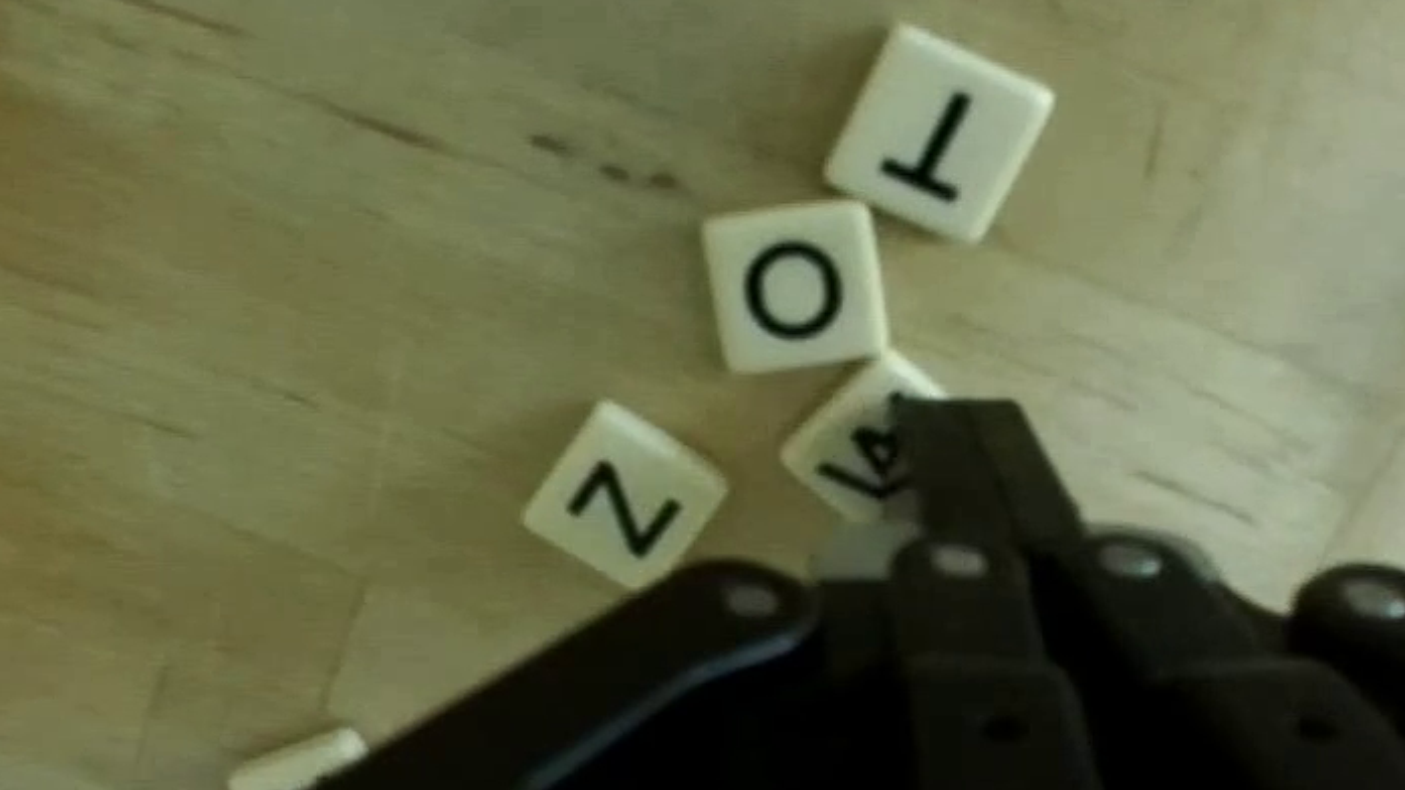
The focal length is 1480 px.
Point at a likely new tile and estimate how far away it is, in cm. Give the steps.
Location: (954, 109)
Edge pixels: (901, 217), (978, 55)
Size in pixels = sqrt((978 - 901)**2 + (217 - 55)**2) = 179 px
True size ~ 1.9 cm
Distance from the camera = focal length * true size / size in pixels = 1480 * 1.9 / 179 = 15.7 cm
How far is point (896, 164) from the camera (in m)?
0.161
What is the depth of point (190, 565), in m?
0.188
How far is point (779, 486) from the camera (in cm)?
17.9
